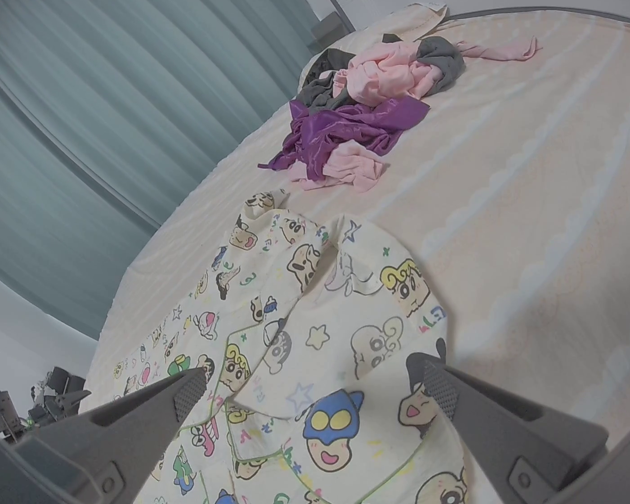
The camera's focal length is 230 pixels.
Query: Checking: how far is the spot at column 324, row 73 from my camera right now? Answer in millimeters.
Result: The depth is 466 millimeters.
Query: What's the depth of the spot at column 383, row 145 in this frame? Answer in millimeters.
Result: Depth: 287 millimeters.
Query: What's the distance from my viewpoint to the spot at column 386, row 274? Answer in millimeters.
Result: I'd say 170 millimeters.
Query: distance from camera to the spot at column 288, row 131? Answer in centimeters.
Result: 63.8 centimeters from the camera.
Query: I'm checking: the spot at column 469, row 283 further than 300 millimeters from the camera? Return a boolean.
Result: false
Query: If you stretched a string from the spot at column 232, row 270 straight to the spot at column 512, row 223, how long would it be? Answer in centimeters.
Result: The distance is about 30.9 centimeters.
